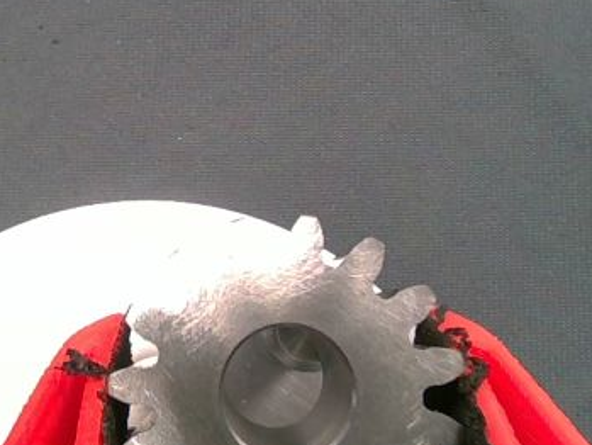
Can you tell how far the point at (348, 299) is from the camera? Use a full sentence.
The point at (348, 299) sits 7.8 cm from the camera.
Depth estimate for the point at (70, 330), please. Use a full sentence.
Seen from the camera, the point at (70, 330) lies at a depth of 12.4 cm.
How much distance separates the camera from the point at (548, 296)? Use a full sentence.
From the look of it, the point at (548, 296) is 14.6 cm from the camera.
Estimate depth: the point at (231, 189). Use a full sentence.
Looking through the camera, the point at (231, 189) is about 13.7 cm away.
